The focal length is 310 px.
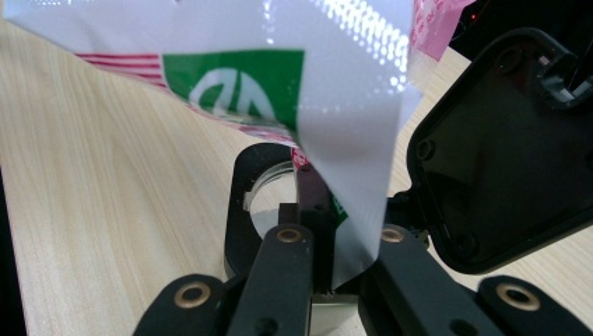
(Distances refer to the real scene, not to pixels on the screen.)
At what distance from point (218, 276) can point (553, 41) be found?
191mm

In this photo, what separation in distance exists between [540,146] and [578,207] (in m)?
0.021

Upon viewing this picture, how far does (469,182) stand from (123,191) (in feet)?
0.685

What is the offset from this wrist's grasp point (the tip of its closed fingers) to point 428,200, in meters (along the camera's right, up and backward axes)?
(0.050, -0.008, -0.023)

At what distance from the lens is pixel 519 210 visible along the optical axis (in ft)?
0.314

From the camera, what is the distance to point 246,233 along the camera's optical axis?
116 mm

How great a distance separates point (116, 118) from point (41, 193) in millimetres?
82

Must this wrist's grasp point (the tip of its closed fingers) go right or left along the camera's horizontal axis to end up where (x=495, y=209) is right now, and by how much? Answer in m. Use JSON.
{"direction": "right", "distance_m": 0.060}

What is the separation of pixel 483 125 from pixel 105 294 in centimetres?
20.4

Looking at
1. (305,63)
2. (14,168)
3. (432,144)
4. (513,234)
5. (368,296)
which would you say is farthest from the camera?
(14,168)

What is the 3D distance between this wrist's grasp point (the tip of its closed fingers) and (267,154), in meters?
0.042

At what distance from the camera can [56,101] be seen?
249mm

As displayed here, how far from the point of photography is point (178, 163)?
23.6 centimetres

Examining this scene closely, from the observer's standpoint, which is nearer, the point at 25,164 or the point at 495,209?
the point at 495,209

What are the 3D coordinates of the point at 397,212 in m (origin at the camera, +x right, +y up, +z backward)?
(0.049, -0.021, -0.146)

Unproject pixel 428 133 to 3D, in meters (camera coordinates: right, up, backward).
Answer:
(0.063, 0.016, -0.145)

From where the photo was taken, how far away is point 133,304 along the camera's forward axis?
16.7 cm

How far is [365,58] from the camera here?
5.1 centimetres

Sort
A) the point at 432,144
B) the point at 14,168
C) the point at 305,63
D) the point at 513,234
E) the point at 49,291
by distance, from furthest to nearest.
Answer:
the point at 14,168, the point at 49,291, the point at 432,144, the point at 513,234, the point at 305,63

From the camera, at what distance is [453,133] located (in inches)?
5.10

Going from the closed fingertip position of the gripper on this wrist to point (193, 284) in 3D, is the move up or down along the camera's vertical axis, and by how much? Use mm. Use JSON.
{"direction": "down", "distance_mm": 17}

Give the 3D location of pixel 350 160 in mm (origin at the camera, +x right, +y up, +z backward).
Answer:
(11, 1, -60)

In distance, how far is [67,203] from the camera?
0.642ft

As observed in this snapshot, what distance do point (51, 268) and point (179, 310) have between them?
16.7cm

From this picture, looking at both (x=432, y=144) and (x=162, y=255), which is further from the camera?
(x=162, y=255)

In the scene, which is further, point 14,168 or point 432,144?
point 14,168

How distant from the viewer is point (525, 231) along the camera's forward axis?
0.092m
